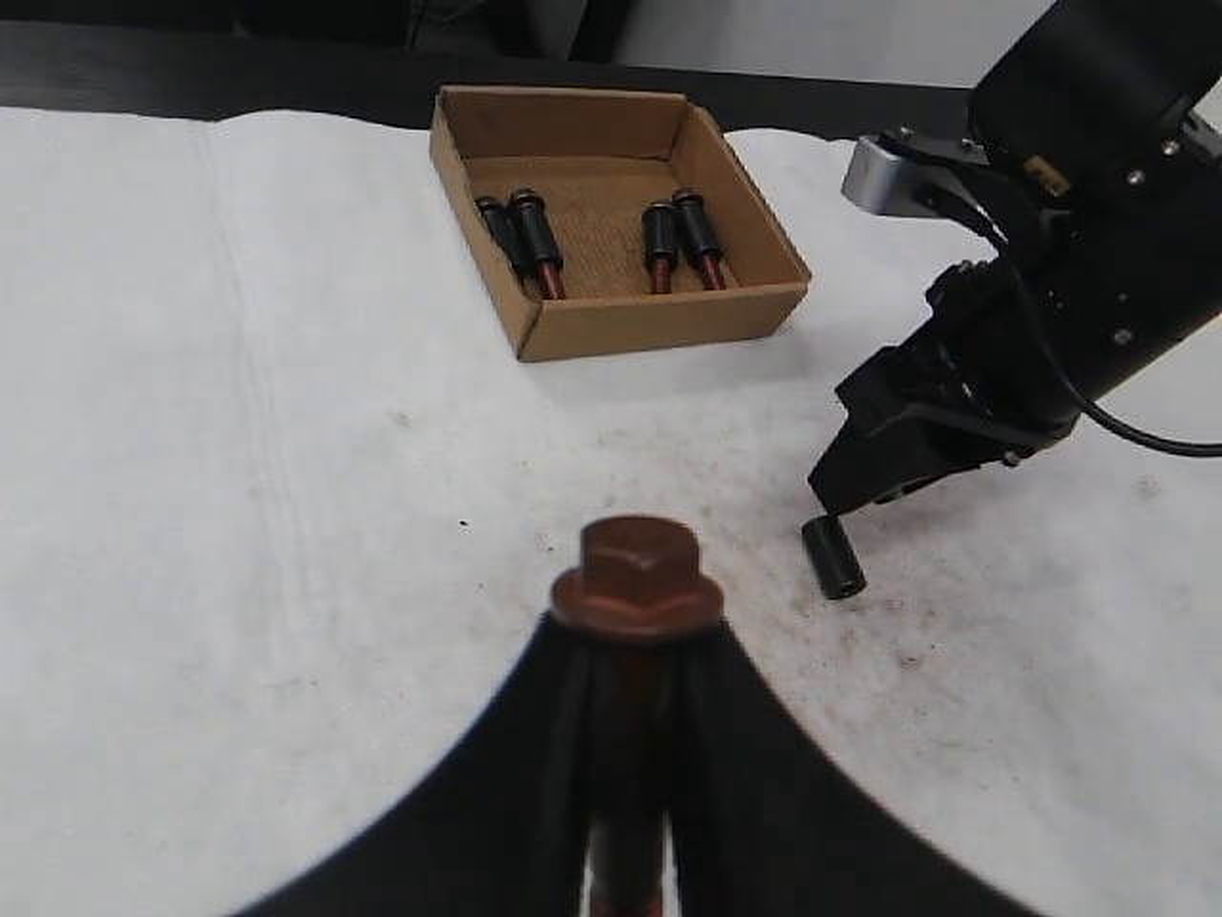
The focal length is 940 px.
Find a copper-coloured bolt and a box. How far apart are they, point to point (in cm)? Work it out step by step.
Copper-coloured bolt: pixel (636, 574), depth ≈ 10.3 cm
Box: pixel (638, 318), depth ≈ 44.3 cm
Gap across the image ≈ 6.5 cm
Depth gap = 44.3 − 10.3 = 34.0 cm
Total distance = √(gap across the image² + depth gap²) = √(6.5² + 34.0²) = 34.6 cm
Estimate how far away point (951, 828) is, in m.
0.365
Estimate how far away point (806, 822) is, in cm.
7.3
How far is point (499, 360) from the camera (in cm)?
43.7
